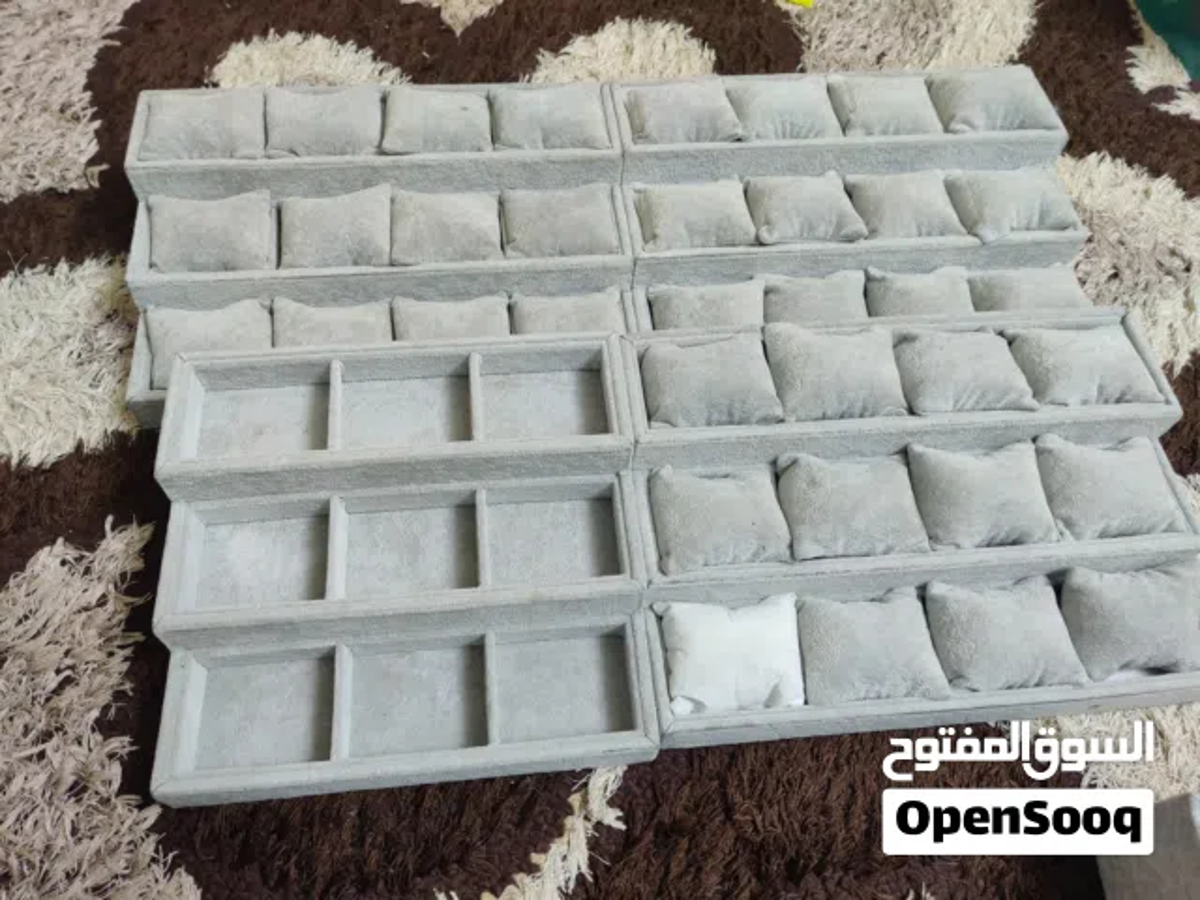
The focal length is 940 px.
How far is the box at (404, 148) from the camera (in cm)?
76.7
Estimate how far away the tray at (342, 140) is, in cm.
76.7
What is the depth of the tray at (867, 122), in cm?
80.8
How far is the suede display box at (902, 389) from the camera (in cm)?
65.3
